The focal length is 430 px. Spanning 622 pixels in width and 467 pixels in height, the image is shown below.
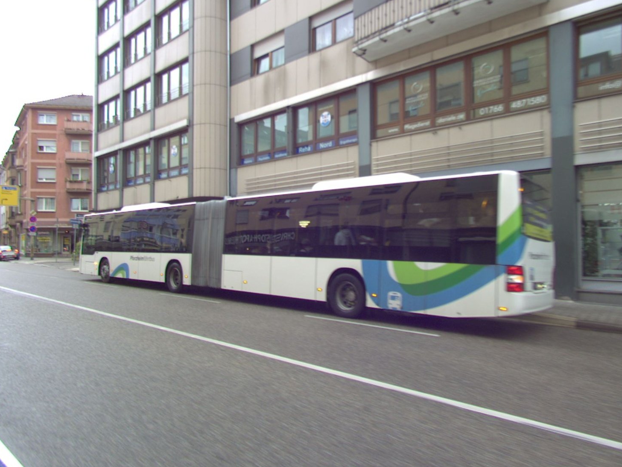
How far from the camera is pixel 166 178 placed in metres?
21.5

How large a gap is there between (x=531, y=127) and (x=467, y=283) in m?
6.28

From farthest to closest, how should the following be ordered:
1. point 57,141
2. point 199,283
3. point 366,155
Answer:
point 57,141 → point 366,155 → point 199,283

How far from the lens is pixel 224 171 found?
19.6 m

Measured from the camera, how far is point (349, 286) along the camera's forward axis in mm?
9083

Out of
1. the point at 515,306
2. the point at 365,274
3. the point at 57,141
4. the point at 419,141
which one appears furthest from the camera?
the point at 57,141

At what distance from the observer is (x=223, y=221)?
39.1ft

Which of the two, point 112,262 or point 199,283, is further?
point 112,262

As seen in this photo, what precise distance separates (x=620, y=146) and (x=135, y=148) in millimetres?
22184

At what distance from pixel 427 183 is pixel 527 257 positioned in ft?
7.02

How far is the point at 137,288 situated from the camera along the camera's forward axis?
51.4ft

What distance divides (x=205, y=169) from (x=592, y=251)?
49.2 ft

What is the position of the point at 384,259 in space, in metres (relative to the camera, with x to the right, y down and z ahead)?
(1.41, 0.48, 8.25)

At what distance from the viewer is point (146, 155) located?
911 inches

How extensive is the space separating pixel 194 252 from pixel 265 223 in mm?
2630

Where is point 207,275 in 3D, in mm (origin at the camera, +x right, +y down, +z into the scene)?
(-2948, 1161, 12100)

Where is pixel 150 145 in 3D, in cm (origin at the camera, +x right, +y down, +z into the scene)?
(-837, -447, 2220)

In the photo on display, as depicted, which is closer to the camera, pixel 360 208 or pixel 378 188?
pixel 378 188

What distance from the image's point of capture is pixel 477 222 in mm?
8400

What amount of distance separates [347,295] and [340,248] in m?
1.05

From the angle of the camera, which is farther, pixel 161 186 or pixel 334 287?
pixel 161 186

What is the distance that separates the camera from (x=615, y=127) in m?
10.0

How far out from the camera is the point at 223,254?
463 inches
